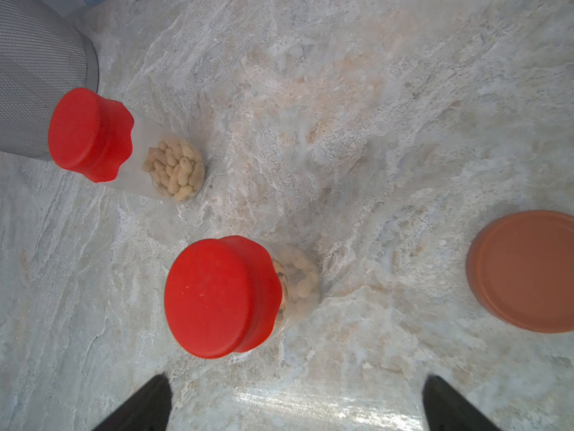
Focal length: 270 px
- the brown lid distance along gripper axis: 0.101 meters
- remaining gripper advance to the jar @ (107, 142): 0.164 meters
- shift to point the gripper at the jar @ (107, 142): left 0.160 meters, up 0.055 meters
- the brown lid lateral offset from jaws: right 0.172 meters
